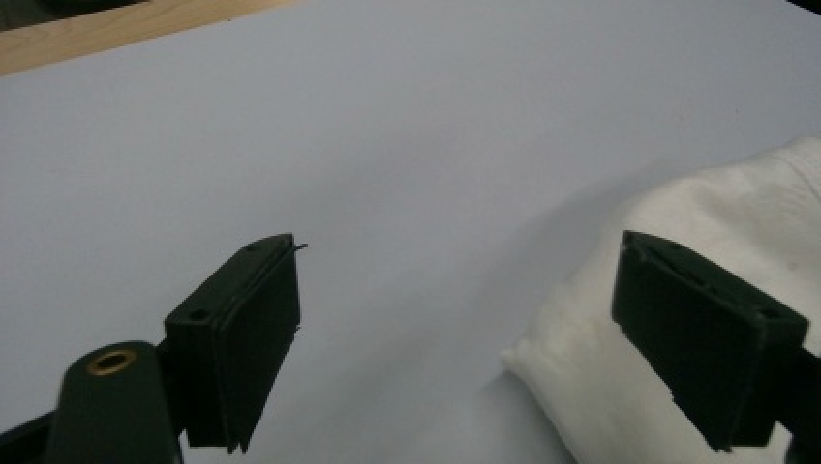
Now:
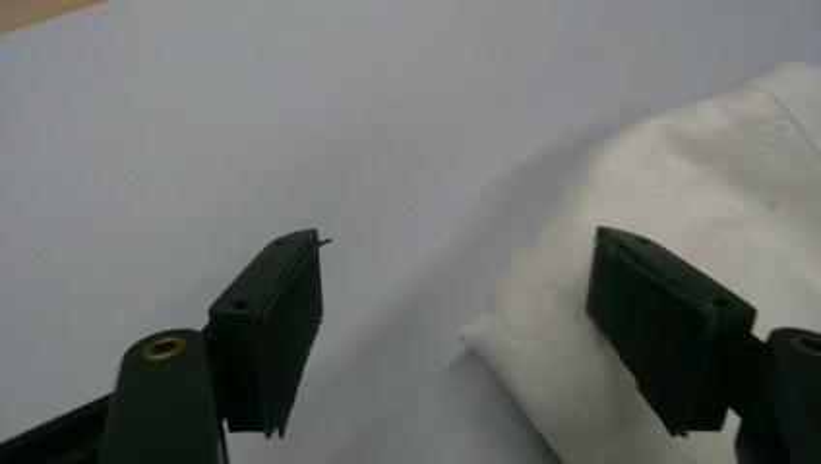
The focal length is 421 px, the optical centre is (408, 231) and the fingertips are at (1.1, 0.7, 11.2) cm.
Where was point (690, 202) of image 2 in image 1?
[717, 255]
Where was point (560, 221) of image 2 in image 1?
[598, 263]
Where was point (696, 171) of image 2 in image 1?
[723, 228]
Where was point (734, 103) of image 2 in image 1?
[760, 171]
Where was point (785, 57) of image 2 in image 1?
[807, 133]
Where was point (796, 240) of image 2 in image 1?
[815, 300]
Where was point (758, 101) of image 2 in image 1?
[781, 172]
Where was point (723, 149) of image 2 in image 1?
[748, 212]
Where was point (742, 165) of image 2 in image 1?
[766, 227]
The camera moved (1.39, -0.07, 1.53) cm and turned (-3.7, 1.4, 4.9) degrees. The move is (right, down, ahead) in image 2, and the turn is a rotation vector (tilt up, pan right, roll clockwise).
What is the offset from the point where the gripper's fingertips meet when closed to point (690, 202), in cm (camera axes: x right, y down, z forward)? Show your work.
Match in image 1: (717, 255)
Lens distortion: small, but the shift is too small to rely on once the turn is undone
Estimated depth ≈ 12.5 cm
Right of the camera = (x - centre x) × depth / focal length = (690 - 408) × 12.5 / 421 = 8.4 cm
Down from the camera = (y - centre y) × depth / focal length = (202 - 231) × 12.5 / 421 = -0.9 cm
Offset = (right, down, depth) - fingertips = (8.4, -0.9, 12.5) - (1.1, 0.7, 11.2) = (7.3, -1.6, 1.3) cm
Is that point where the fingertips would close? no
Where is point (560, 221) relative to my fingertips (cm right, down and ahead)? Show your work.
Match in image 1: (598, 263)
Lens distortion: small
Corrected for the turn = (598, 263) rotated by (3.7, -1.4, -4.9) degrees = (586, 220)
Shift in x = 586 - 560 = 26 px
Pixels from centre = 586 - 408 = 178 px
Depth = (focal length × move right - pixels from centre × move ahead) / shift = (421 × 1.39 - 178 × 1.53) / 26 = (585.19 - 272.34) / 26 = 312.85 / 26 = 12.0 cm
Right of the camera = (x - centre x) × depth / focal length = (560 - 408) × 12.0 / 421 = 4.3 cm
Down from the camera = (y - centre y) × depth / focal length = (221 - 231) × 12.0 / 421 = -0.3 cm
Offset = (right, down, depth) - fingertips = (4.3, -0.3, 12.0) - (1.1, 0.7, 11.2) = (3.2, -1.0, 0.8) cm
Is that point where the fingertips would close? maybe
